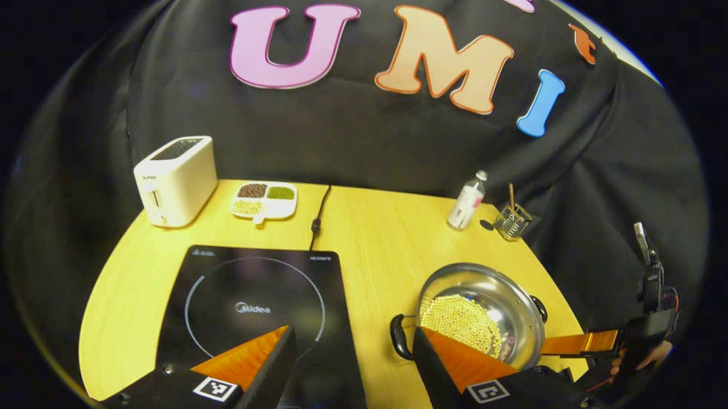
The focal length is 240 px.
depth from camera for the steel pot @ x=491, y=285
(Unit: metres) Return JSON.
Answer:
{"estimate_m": 0.373}
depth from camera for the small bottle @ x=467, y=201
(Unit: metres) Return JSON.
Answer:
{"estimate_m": 0.554}
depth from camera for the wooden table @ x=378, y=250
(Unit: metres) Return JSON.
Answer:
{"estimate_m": 0.484}
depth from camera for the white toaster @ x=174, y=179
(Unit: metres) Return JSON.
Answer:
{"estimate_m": 0.335}
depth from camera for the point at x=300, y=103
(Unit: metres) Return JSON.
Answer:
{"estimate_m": 0.497}
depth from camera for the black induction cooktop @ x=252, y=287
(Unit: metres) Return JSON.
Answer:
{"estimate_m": 0.291}
